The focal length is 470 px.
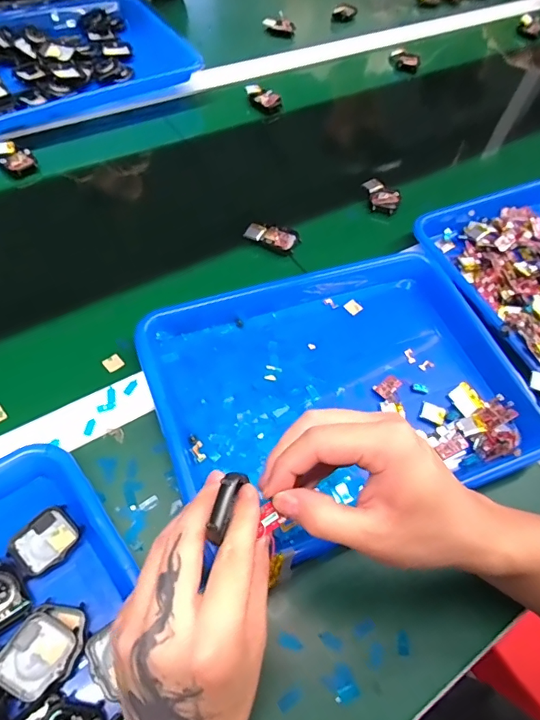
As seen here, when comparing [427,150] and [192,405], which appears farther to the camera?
[427,150]

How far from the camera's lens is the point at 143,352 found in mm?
412

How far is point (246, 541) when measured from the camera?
0.233 meters

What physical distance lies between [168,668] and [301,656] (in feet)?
0.545

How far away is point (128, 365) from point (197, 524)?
0.780 feet

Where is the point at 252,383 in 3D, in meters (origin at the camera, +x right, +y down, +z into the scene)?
(-0.016, 0.022, 0.431)

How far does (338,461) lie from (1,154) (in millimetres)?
558

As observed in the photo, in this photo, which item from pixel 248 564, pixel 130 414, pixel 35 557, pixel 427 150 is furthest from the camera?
pixel 427 150

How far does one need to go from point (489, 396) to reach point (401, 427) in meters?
0.261

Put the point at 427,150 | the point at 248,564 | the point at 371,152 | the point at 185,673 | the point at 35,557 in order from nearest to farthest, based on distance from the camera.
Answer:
the point at 185,673
the point at 248,564
the point at 35,557
the point at 371,152
the point at 427,150

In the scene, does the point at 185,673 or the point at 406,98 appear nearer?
the point at 185,673

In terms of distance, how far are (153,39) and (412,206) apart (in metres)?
1.164

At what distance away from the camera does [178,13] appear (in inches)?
34.51

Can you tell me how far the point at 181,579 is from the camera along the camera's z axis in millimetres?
216

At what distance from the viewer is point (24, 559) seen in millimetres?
330

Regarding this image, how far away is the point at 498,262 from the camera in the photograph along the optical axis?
0.528 m

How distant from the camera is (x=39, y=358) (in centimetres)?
44.3

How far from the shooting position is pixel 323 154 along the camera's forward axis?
1.386 meters

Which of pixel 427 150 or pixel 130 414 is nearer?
pixel 130 414

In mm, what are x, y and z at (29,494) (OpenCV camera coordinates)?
(-184, 104, 355)

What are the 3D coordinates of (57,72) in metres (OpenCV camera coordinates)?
(-0.277, -0.373, 0.617)

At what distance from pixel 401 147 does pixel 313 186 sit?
0.327 metres

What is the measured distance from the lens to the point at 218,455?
39.0cm
